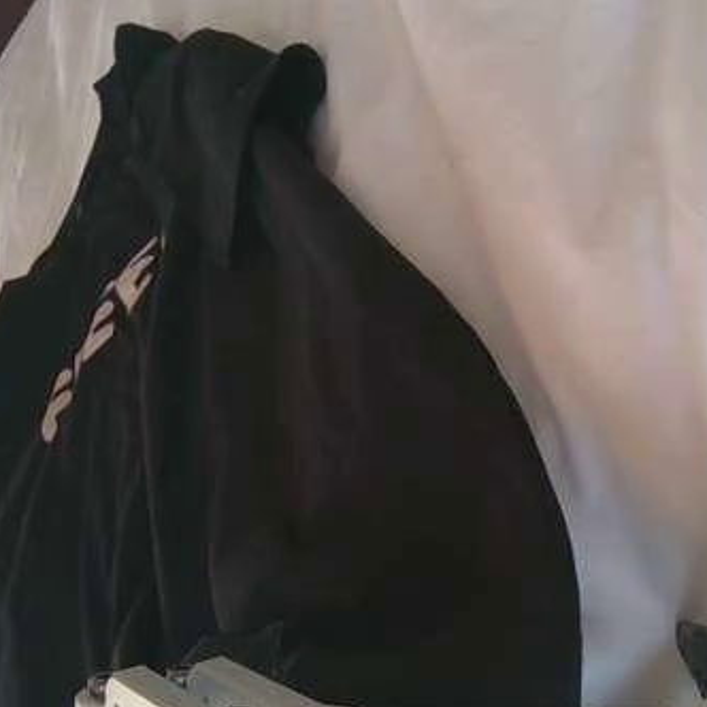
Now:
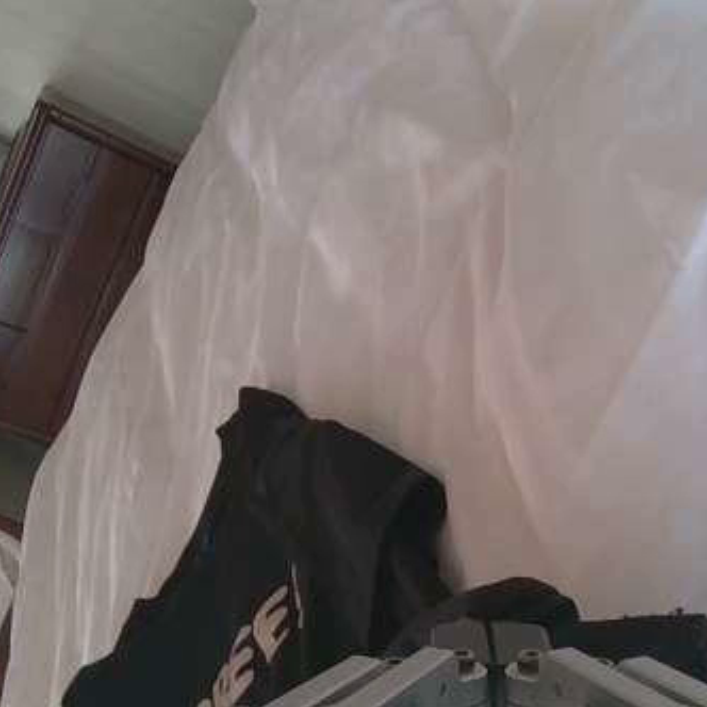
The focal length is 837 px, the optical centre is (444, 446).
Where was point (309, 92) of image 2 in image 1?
out of view
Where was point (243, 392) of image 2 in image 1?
[120, 32]
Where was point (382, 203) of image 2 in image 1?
out of view
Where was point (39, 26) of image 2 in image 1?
out of view
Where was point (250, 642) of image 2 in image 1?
[112, 296]
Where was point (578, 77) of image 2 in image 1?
out of view
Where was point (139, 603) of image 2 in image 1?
[8, 284]
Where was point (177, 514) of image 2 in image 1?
[57, 200]
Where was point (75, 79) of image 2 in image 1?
out of view
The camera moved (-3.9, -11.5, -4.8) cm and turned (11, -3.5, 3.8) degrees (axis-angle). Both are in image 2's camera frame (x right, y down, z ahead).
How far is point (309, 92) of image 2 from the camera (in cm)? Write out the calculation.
In image 1: out of view, so can't triangulate
Depth: about 84.8 cm
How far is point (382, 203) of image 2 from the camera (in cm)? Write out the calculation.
In image 1: out of view, so can't triangulate
Depth: about 62.5 cm
